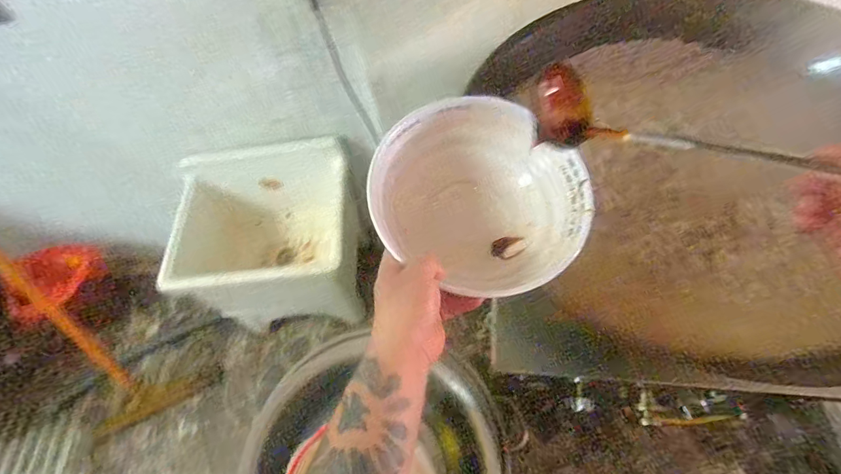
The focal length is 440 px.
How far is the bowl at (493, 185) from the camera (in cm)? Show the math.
Endpoints: (366, 196), (594, 196)
Physical span ≈ 23.4 cm
Apparent span = 594 − 366 = 228 px
Distance from the camera = focal length × physical span ÷ apparent span = 440 × 23.4 ÷ 228 = 45.2 cm
